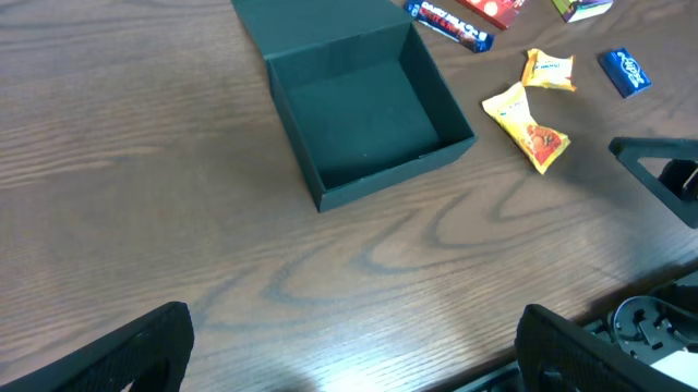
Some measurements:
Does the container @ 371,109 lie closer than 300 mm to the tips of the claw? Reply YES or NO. NO
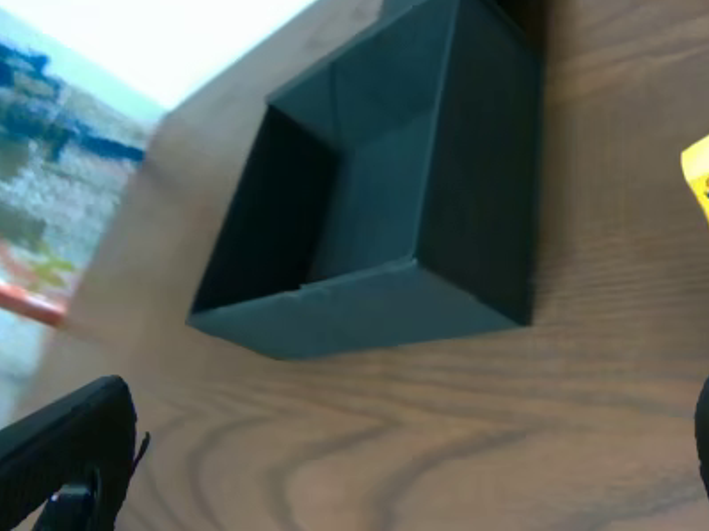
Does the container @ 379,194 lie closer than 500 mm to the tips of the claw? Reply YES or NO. YES
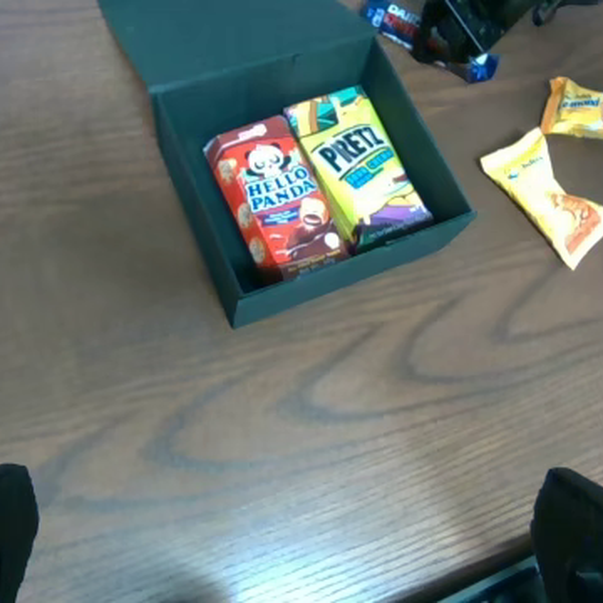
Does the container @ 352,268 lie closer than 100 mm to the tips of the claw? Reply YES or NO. NO
